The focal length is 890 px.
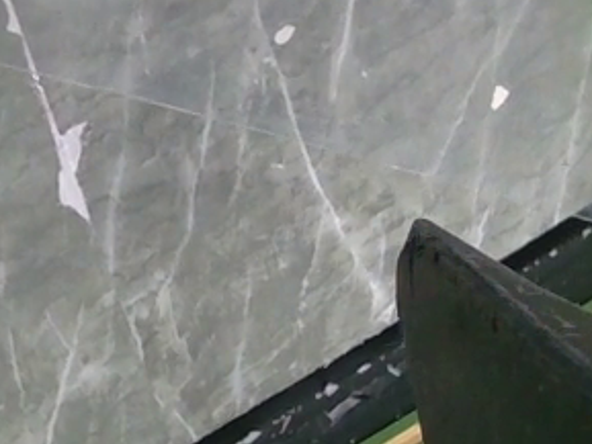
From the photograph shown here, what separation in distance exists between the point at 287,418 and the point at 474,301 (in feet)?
0.832

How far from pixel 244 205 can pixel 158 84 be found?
0.057 metres

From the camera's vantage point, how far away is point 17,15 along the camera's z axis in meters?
0.244

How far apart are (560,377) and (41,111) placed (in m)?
0.203

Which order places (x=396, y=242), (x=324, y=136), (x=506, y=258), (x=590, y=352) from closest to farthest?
1. (x=590, y=352)
2. (x=324, y=136)
3. (x=396, y=242)
4. (x=506, y=258)

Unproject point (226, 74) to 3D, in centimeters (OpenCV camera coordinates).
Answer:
(-2.3, -4.9, 28.8)

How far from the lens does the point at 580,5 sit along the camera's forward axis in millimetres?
368

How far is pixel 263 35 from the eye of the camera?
29.1cm

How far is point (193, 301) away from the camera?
31.3cm

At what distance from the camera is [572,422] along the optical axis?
0.285 ft

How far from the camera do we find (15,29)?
0.803 ft

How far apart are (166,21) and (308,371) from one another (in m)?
0.153

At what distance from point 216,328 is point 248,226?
40 mm

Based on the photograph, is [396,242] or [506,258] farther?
[506,258]

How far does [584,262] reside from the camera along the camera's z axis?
42.3 cm

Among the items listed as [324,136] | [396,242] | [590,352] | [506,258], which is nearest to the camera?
[590,352]

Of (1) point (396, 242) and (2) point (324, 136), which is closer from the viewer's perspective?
(2) point (324, 136)

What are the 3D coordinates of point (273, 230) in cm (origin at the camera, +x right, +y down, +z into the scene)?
(-0.9, 0.2, 32.1)

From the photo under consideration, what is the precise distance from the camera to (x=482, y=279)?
0.116 metres

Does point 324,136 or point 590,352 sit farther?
point 324,136

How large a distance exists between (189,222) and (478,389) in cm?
19.8

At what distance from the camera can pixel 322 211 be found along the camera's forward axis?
0.331 metres

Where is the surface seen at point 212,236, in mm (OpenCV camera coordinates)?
(-30, 5, 307)
